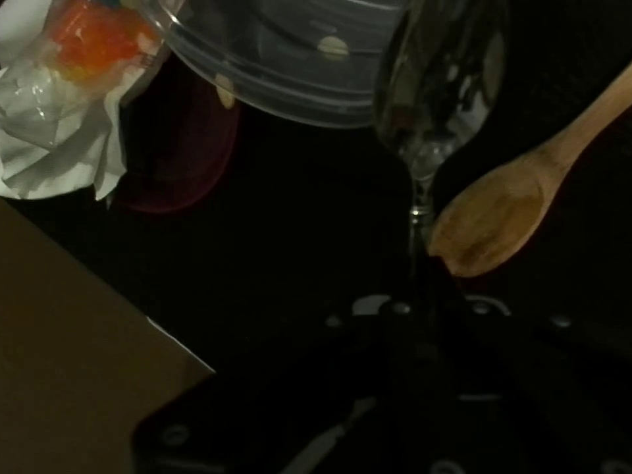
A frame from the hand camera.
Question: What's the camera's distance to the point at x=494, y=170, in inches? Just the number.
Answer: 10.1

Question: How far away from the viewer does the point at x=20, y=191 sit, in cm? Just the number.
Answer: 32.0

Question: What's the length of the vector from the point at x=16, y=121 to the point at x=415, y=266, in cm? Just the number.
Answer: 24.4

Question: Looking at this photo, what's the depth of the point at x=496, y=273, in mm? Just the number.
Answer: 284

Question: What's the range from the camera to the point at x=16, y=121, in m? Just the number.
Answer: 0.275

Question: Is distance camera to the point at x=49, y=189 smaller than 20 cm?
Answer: no

